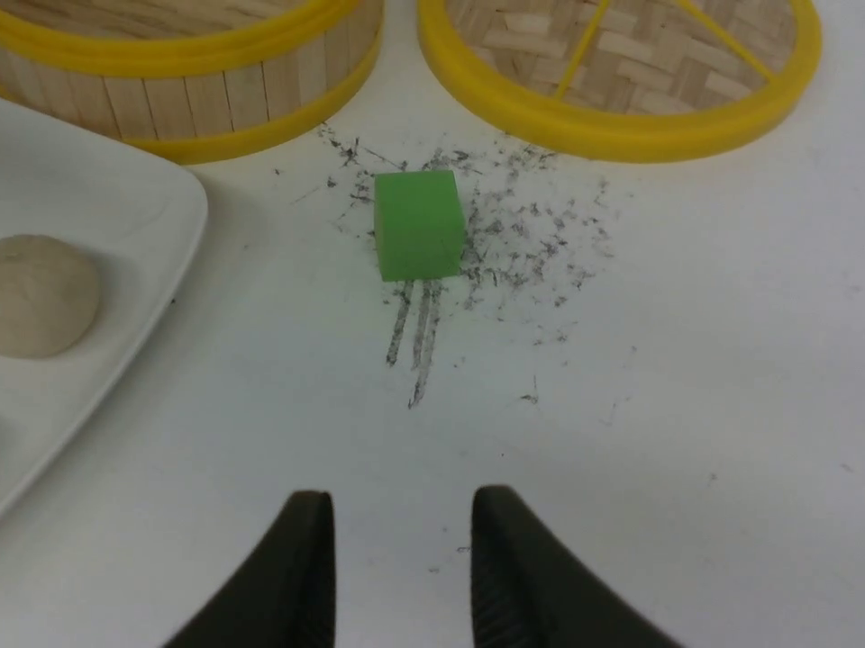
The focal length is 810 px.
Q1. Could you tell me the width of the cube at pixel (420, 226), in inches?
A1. About 1.5 inches.

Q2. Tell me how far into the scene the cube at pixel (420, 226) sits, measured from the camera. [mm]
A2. The camera is 339 millimeters from the cube at pixel (420, 226).

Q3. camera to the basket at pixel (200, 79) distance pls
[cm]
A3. It's about 36.8 centimeters away.

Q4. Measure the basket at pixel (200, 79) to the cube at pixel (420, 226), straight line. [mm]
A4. Around 123 millimeters.

